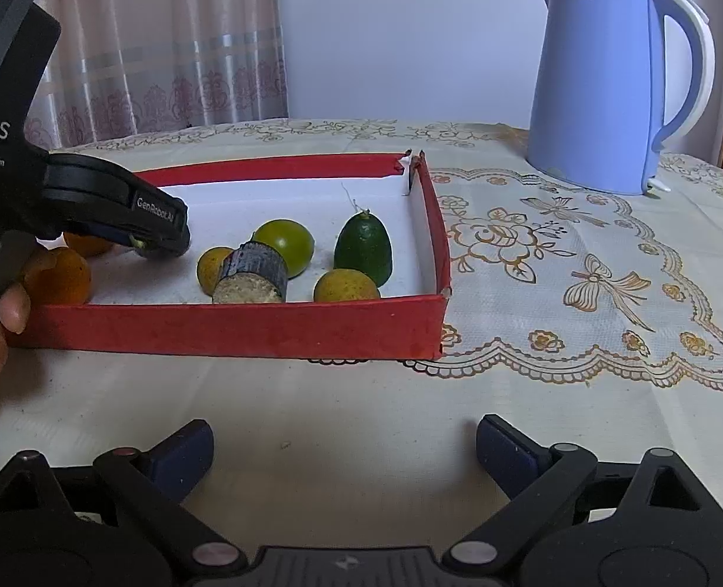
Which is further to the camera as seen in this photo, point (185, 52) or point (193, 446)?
point (185, 52)

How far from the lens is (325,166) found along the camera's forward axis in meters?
0.327

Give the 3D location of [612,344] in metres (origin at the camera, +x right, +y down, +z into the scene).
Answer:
(0.127, 0.024, 0.195)

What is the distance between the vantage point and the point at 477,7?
864 millimetres

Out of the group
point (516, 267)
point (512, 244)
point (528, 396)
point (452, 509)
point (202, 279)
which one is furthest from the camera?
point (512, 244)

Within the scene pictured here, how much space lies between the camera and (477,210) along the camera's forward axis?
0.329 metres

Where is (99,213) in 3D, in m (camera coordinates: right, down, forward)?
(-0.101, -0.033, 0.148)

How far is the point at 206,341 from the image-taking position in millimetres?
183

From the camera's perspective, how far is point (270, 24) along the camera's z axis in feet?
3.772

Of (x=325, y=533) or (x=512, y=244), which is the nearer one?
(x=325, y=533)

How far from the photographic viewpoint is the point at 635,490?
0.215 ft

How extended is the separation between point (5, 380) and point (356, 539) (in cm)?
19.8

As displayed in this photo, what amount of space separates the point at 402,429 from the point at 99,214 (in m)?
0.144

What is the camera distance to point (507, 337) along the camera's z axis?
0.664ft

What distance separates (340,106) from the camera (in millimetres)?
1204

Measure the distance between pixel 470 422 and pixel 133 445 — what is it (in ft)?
0.435

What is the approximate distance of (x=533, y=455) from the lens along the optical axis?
3.73 inches

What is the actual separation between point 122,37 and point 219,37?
33.2 cm

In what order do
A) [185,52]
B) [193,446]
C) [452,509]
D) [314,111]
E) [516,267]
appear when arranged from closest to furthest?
[193,446]
[452,509]
[516,267]
[185,52]
[314,111]

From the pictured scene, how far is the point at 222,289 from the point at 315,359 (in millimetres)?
51

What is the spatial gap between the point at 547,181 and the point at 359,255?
0.271 m

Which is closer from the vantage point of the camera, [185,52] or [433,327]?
[433,327]

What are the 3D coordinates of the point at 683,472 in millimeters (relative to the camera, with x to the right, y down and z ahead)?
(68, 36, 68)
